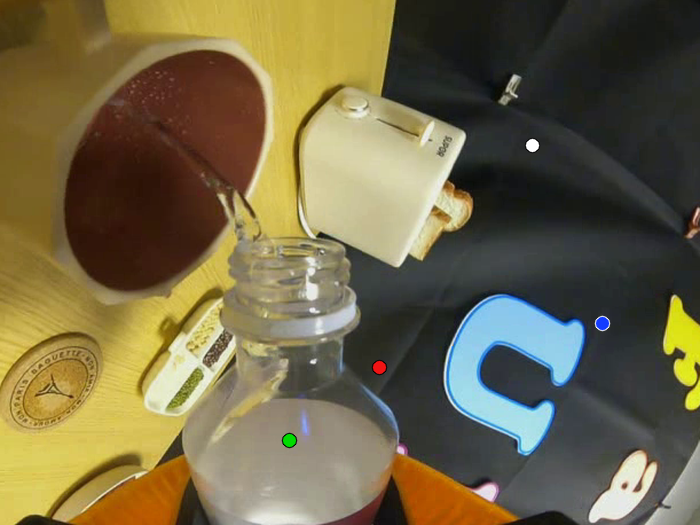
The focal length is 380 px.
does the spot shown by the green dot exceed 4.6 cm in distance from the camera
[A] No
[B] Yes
[B] Yes
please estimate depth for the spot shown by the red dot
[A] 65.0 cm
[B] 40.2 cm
[A] 65.0 cm
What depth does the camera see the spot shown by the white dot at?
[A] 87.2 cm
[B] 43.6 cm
[A] 87.2 cm
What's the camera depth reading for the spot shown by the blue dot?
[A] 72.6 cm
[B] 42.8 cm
[A] 72.6 cm
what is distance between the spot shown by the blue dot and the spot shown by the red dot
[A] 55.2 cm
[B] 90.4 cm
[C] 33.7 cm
[A] 55.2 cm
